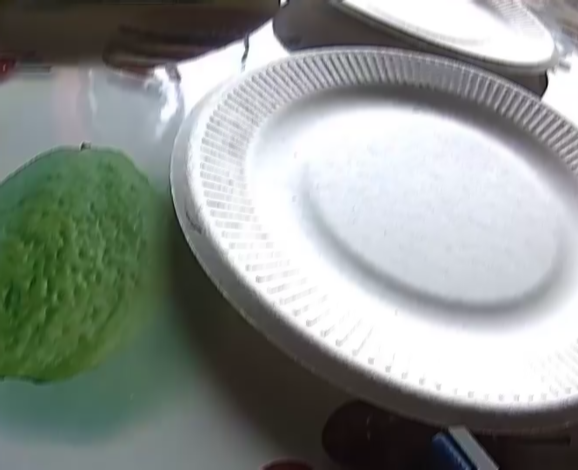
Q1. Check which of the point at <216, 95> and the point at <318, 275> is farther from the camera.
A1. Seen from the camera, of the point at <216, 95> and the point at <318, 275> the further one is the point at <216, 95>.

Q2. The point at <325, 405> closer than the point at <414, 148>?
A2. yes

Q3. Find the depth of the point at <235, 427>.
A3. The depth of the point at <235, 427> is 0.115 m.

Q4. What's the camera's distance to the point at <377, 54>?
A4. In this image, the depth of the point at <377, 54> is roughly 0.226 m.

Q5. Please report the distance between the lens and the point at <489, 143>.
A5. The camera's distance to the point at <489, 143> comes out to 0.207 m.

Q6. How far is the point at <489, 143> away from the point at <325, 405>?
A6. Going straight from the point at <489, 143> to the point at <325, 405> covers 0.137 m.

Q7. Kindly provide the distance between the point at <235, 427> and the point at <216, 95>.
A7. distance from the point at <235, 427> to the point at <216, 95> is roughly 0.118 m

